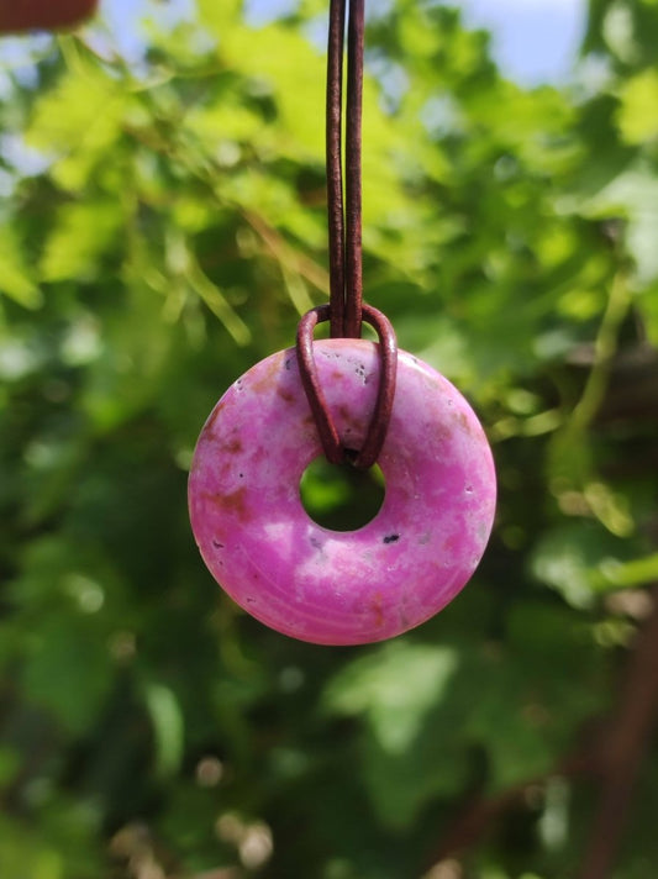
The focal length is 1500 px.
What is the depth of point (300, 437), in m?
0.148
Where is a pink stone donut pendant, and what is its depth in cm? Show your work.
Position in the image: (312, 553)
Edge pixels: (189, 487), (493, 509)
Apparent span = √((493 − 189)² + (509 − 487)²) = 305 px
Real span ≈ 3.0 cm
Depth = focal length × real span / apparent span = 1500 × 3.0 / 305 = 14.8 cm
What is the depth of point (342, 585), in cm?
14.5
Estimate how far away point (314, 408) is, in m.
0.144
